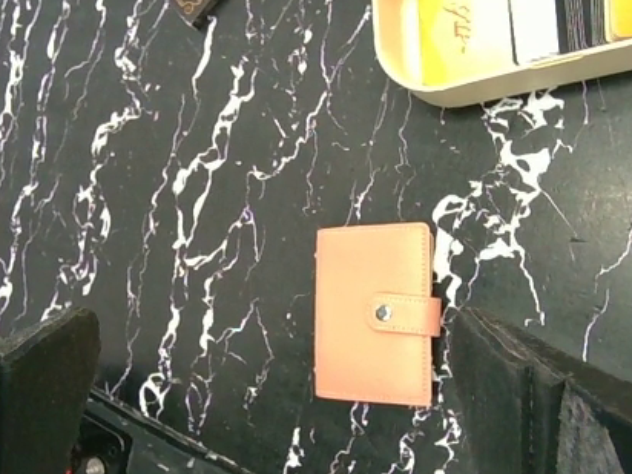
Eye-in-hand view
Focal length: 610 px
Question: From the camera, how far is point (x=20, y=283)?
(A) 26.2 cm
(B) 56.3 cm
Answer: B

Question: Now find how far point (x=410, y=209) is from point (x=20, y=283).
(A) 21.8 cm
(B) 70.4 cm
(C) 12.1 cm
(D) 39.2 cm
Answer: D

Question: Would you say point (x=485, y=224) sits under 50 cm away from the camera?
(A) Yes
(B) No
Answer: A

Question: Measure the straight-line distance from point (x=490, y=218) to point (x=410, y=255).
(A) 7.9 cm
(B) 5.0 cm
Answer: B

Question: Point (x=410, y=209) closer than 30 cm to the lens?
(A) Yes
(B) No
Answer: B

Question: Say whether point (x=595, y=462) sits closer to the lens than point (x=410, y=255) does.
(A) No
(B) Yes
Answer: B

